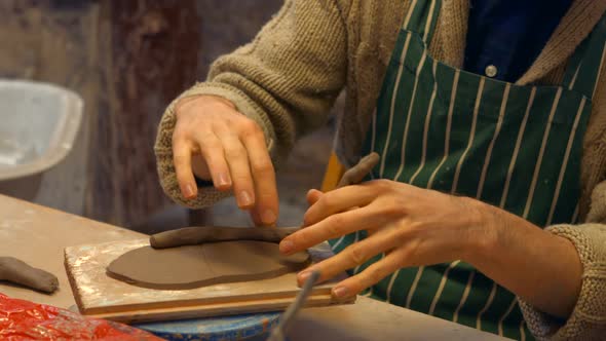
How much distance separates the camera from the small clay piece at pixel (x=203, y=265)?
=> Looks like 1117 millimeters.
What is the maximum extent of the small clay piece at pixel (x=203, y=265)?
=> 201 millimeters.
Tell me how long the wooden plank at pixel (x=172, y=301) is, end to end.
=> It comes to about 258 millimeters.
